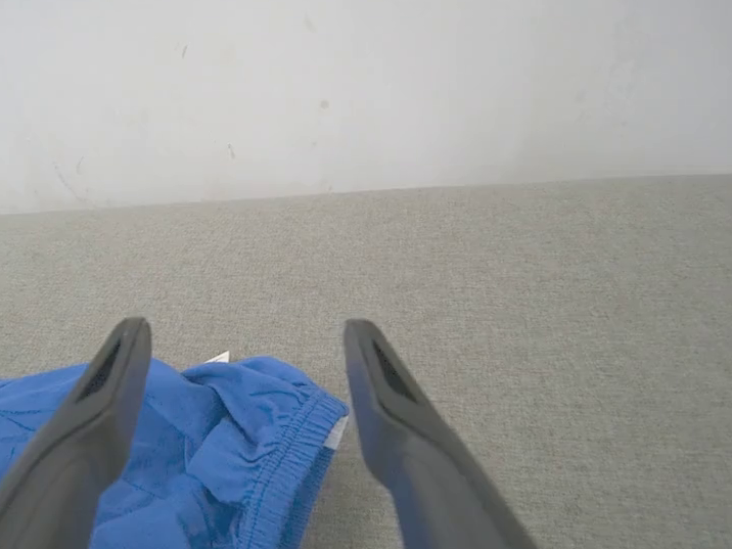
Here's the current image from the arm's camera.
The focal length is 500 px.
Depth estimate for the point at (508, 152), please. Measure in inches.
Roughly 24.7 inches.
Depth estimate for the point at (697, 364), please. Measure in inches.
Roughly 12.4 inches.
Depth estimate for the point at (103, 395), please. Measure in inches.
Roughly 3.1 inches.
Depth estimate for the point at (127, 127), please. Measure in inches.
Roughly 23.8 inches.
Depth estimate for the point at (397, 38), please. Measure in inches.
Roughly 21.3 inches.
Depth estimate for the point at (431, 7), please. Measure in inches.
Roughly 20.5 inches.
